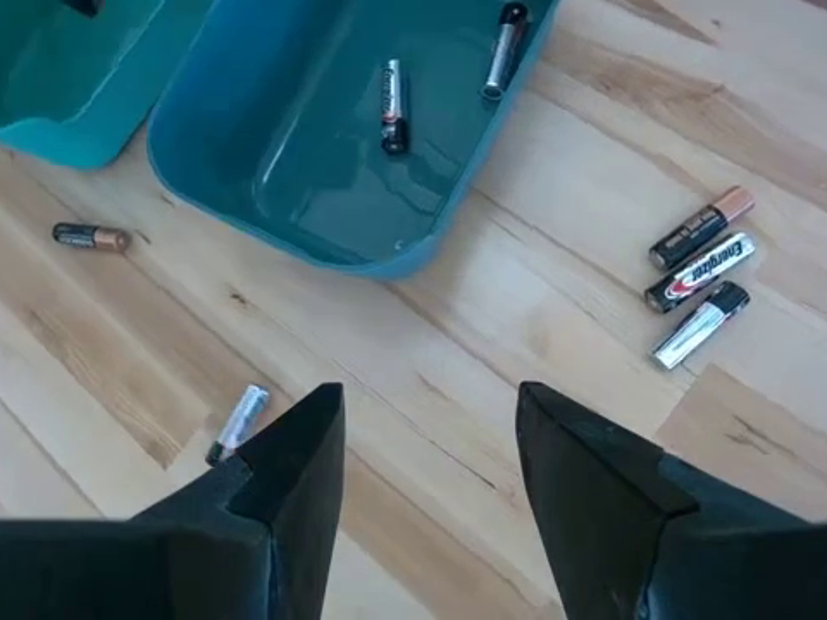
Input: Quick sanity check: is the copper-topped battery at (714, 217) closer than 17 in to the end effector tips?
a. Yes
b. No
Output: a
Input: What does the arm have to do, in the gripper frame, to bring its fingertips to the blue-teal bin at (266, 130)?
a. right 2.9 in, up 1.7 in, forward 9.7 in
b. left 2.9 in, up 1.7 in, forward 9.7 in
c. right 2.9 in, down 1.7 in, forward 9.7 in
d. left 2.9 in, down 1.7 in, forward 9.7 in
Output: b
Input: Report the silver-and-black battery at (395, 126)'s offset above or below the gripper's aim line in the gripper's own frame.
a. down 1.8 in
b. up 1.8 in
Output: b
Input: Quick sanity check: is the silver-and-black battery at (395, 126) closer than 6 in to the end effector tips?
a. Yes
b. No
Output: b
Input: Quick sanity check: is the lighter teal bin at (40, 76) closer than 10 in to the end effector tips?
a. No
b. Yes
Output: a
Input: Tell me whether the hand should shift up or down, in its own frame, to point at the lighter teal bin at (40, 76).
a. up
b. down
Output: a
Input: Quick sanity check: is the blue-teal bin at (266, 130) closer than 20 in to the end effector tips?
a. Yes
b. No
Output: a
